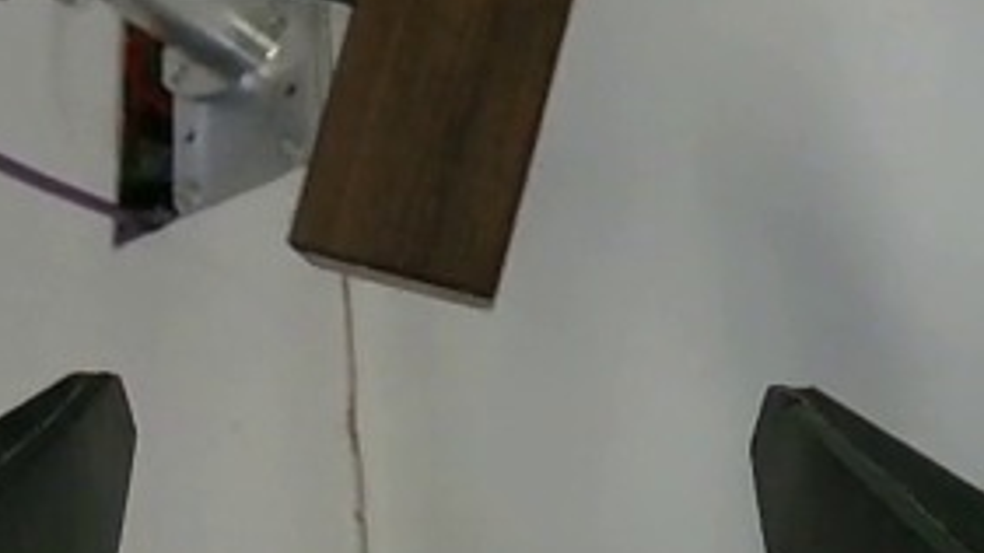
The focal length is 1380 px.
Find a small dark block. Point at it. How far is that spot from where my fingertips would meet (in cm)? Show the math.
Where the fingertips would meet: pixel (430, 428), depth: about 14.9 cm
Small dark block: pixel (435, 113), depth: about 18.8 cm
Forward = object depth - fingertip depth = 18.8 - 14.9 = 3.9 cm
Right of the fingertips: about 0.0 cm
Down from the fingertips: about -3.7 cm
Distance = sqrt(forward^2 + right^2 + down^2) = sqrt(3.9^2 + 0.0^2 + (-3.7)^2) = 5.4 cm
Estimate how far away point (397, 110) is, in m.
0.189
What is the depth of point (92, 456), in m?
0.135
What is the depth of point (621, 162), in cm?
51.8
